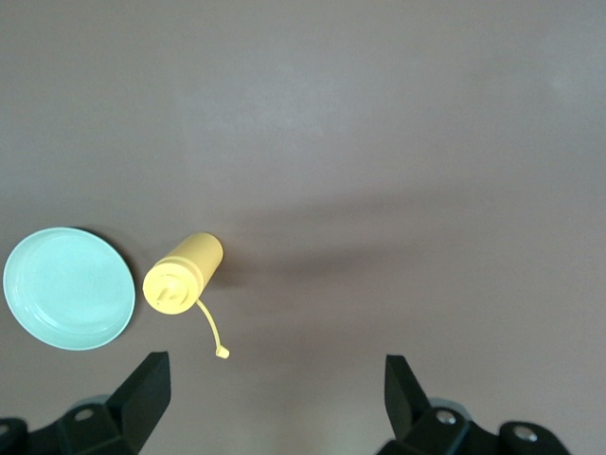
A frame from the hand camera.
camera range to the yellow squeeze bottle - 16 inches.
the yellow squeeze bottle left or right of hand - Left.
